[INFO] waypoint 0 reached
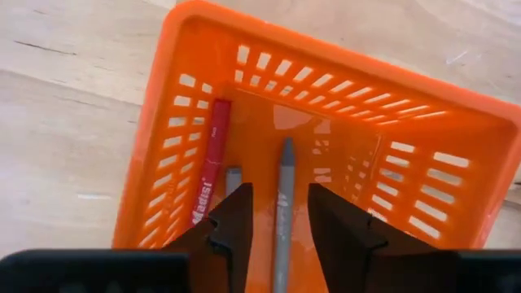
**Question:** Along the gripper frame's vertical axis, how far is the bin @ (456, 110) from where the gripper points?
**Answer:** Just 3.8 cm up.

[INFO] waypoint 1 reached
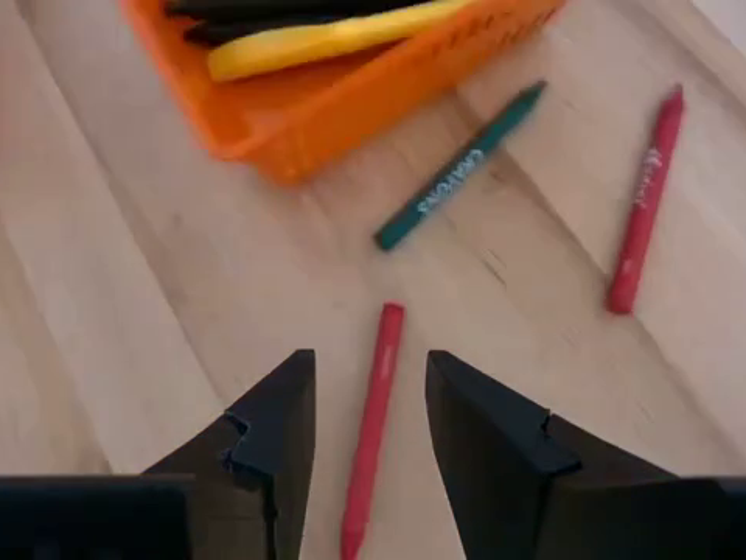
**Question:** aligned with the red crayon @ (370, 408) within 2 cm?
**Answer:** no

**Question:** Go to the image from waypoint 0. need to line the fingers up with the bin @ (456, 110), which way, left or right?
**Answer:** I'm going with right.

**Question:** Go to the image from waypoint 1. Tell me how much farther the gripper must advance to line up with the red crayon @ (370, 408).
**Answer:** 5.0 cm or so.

